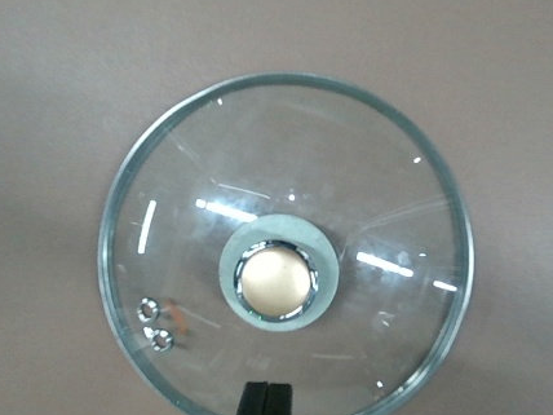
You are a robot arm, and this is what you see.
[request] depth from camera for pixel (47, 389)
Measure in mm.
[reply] ~338 millimeters
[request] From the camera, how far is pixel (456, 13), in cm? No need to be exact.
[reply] ~31 centimeters
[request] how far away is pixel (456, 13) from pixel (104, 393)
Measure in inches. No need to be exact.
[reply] ~13 inches
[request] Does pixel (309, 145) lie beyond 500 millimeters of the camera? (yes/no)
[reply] no
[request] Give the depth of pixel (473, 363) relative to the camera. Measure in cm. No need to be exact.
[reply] ~32 centimeters
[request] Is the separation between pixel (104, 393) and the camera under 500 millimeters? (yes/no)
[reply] yes
